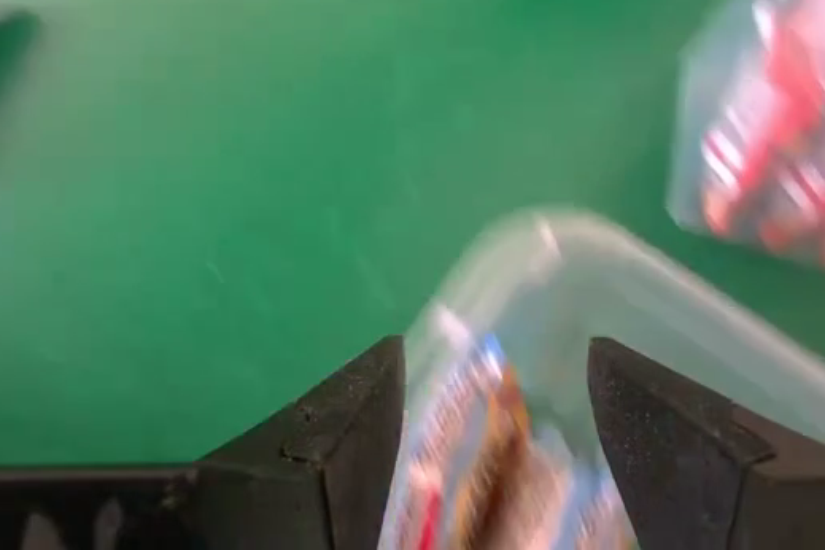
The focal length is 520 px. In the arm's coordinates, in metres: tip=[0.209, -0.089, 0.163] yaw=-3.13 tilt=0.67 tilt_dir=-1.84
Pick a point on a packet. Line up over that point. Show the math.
Packet: at (471, 453)
Where the gripper would land: (442, 381)
Offset right in the picture ≈ 0.010 m
Offset up in the picture ≈ -0.023 m
Picture right, in the arm's axes = (cos(yaw), sin(yaw)) = (cos(-3.13), sin(-3.13)) = (-1.000, -0.012)
Picture up, in the arm's axes = (-sin(yaw), cos(yaw)) = (0.012, -1.000)
Move = offset right * picture right + offset up * picture up = 0.010 * (-1.000, -0.012) + (-0.023) * (0.012, -1.000) = (-0.010, 0.023) m
Target = tip + move = (0.209, -0.089) + (-0.010, 0.023) = (0.199, -0.066) m
Distance to move = sqrt((-0.010)^2 + 0.023^2) = 0.025 m
Lined up already (within 0.02 m)? 0.025 >= 0.02, so no
